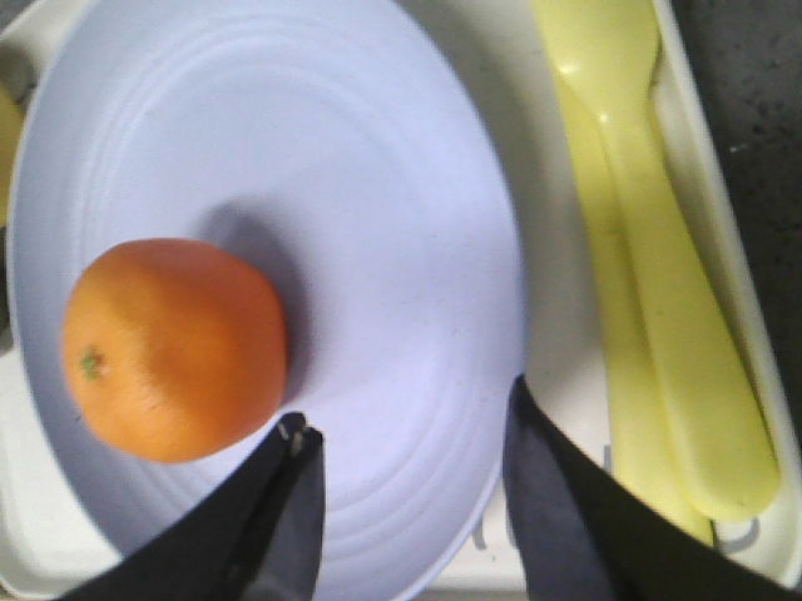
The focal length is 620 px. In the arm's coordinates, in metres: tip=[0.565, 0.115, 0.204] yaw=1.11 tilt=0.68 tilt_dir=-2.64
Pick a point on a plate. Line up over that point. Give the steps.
Plate: at (305, 137)
Spot straight below the gripper: (556, 394)
Gap right in the picture: about -0.084 m
Gap up in the picture: about 0.087 m
Picture right, in the arm's axes = (cos(yaw), sin(yaw)) = (cos(1.11), sin(1.11)) = (0.445, 0.896)
Picture up, in the arm's axes = (-sin(yaw), cos(yaw)) = (-0.896, 0.445)
Move = gap right * picture right + gap up * picture up = -0.084 * (0.445, 0.896) + 0.087 * (-0.896, 0.445) = (-0.115, -0.037) m
Target = tip + move = (0.565, 0.115) + (-0.115, -0.037) = (0.450, 0.078) m
Length of the move = sqrt((-0.115)^2 + (-0.037)^2) = 0.121 m
Lined up already (within 0.02 m)? 0.121 >= 0.02, so no
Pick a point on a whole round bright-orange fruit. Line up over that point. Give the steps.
Whole round bright-orange fruit: at (173, 341)
Spot straight below the gripper: (556, 394)
Gap right in the picture: about -0.085 m
Gap up in the picture: about 0.019 m
Picture right, in the arm's axes = (cos(yaw), sin(yaw)) = (cos(1.11), sin(1.11)) = (0.445, 0.896)
Picture up, in the arm's axes = (-sin(yaw), cos(yaw)) = (-0.896, 0.445)
Move = gap right * picture right + gap up * picture up = -0.085 * (0.445, 0.896) + 0.019 * (-0.896, 0.445) = (-0.055, -0.068) m
Target = tip + move = (0.565, 0.115) + (-0.055, -0.068) = (0.510, 0.047) m
Length of the move = sqrt((-0.055)^2 + (-0.068)^2) = 0.087 m
Lined up already (within 0.02 m)? 0.087 >= 0.02, so no
